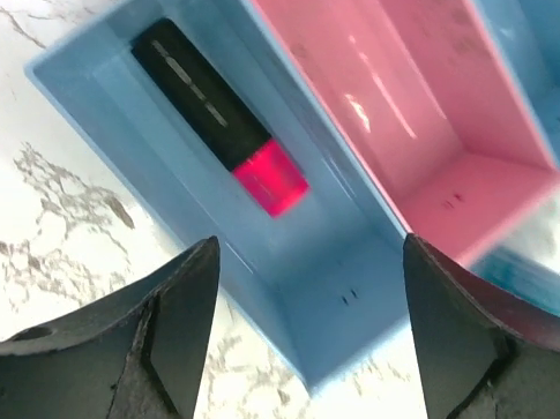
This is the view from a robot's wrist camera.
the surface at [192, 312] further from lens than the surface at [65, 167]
no
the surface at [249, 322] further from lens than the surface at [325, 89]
no
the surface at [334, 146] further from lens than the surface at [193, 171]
no
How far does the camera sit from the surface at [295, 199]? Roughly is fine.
228 millimetres
